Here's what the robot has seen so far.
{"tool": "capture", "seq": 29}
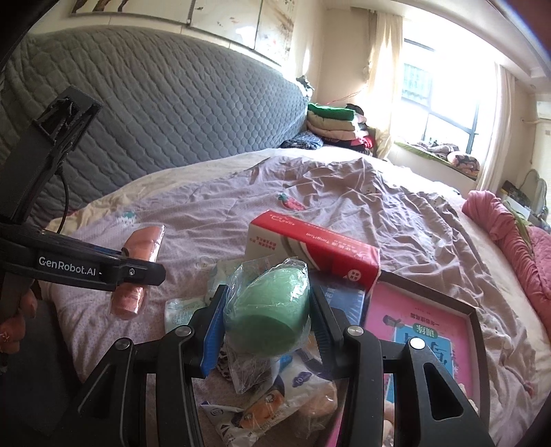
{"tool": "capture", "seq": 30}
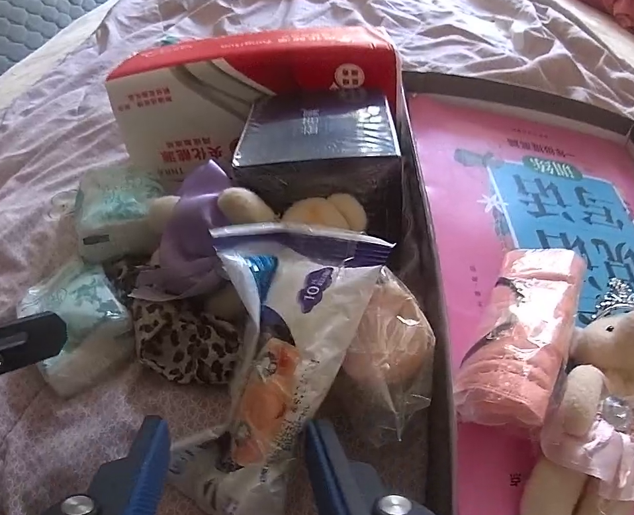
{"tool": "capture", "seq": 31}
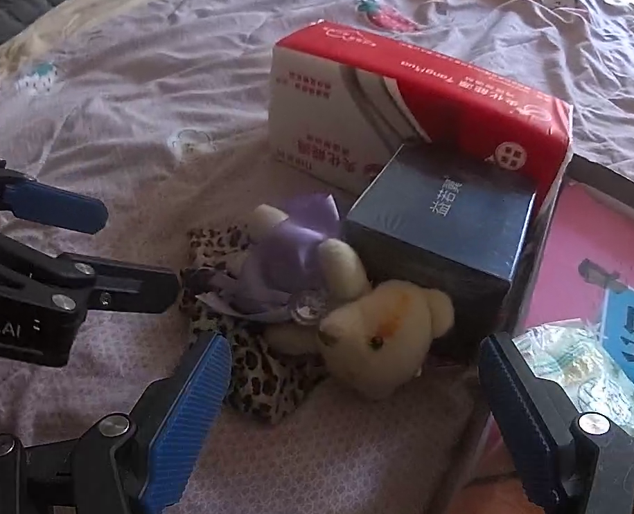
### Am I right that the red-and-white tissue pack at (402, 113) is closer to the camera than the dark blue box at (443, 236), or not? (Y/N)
N

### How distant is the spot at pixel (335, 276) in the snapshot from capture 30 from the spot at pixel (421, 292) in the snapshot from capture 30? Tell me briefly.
approx 0.077 metres

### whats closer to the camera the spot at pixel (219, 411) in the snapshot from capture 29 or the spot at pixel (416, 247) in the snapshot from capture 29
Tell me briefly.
That's the spot at pixel (219, 411) in the snapshot from capture 29.

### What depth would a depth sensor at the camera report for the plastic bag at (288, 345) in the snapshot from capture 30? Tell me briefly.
Approximately 0.126 metres.

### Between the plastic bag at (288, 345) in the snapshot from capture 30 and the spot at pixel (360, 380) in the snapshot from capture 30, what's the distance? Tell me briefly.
About 0.026 metres apart.

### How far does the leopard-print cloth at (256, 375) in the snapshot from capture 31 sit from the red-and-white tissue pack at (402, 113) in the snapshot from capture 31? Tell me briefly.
Just about 0.151 metres.

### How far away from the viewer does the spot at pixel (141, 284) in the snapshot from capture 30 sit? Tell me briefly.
About 0.174 metres from the camera.

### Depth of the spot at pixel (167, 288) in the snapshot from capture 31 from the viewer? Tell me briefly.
Looks like 0.163 metres.

